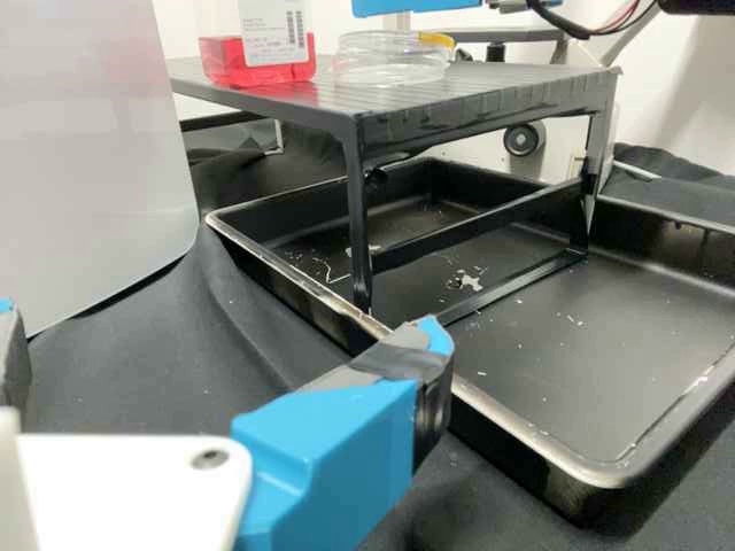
What is the depth value of the spot at (x=70, y=32)? Answer in a sentence.
Answer:
It's roughly 34.5 cm from the lens.
what's the gap in depth from the spot at (x=31, y=54) to the spot at (x=118, y=285)
Answer in a sentence.
Answer:
It's 8.7 cm farther away.
Tell me: the spot at (x=632, y=141) or the spot at (x=97, y=265), which is nearer the camera? Tell me briefly.
Answer:
Closer: the spot at (x=97, y=265)
Which is nearer to the camera, would you say: the dish at (x=392, y=54) or the spot at (x=122, y=233)? Tell me briefly.
Answer:
Should be the dish at (x=392, y=54).
Depth to the spot at (x=667, y=381), please. Tell me briefly.
Answer:
Looks like 29.8 cm.
What is the true 3D distance from the spot at (x=97, y=265) to the spot at (x=632, y=141)? Tell me briefly.
Answer:
Looks like 65.6 cm.
